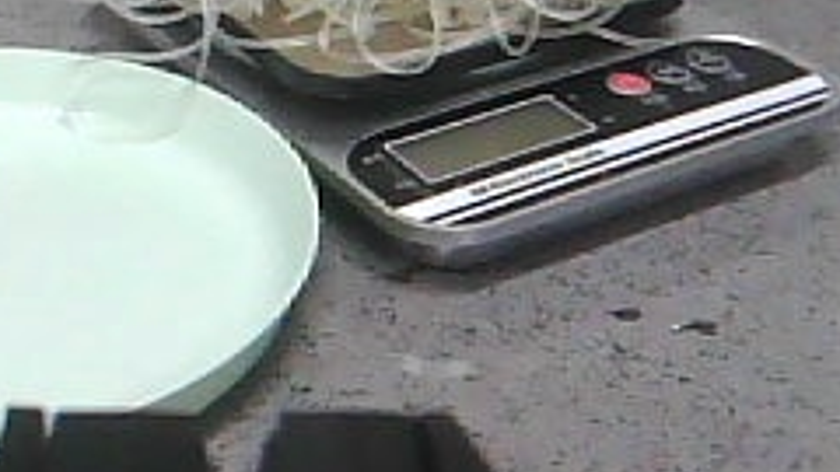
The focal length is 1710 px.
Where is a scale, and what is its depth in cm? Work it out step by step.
Position in the image: (495, 152)
Endpoints: (304, 159), (837, 105)
Size in pixels = √((837 − 304)² + (159 − 105)²) = 536 px
Real size ≈ 14.7 cm
Distance = focal length × real size ÷ size in pixels = 1710 × 14.7 ÷ 536 = 46.9 cm
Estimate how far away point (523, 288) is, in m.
0.421
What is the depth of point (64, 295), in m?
0.414
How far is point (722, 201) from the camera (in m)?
0.458
